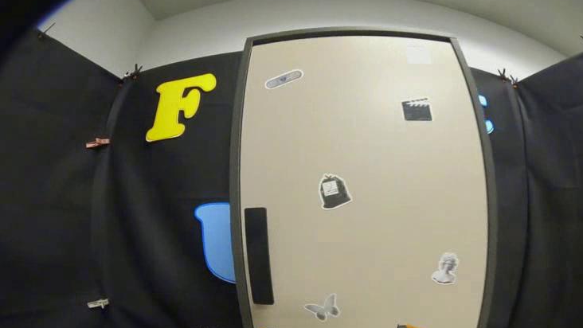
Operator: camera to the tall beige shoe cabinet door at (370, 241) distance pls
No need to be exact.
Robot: 33 cm.
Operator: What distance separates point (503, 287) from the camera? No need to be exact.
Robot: Its depth is about 69 cm.
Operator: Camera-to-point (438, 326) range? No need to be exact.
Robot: Its depth is about 27 cm.
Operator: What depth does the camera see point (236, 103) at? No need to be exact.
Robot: Around 43 cm.
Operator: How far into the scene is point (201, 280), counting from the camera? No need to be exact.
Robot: 76 cm.
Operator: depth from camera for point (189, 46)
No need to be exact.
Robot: Approximately 120 cm.
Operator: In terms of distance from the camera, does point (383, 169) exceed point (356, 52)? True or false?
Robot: False
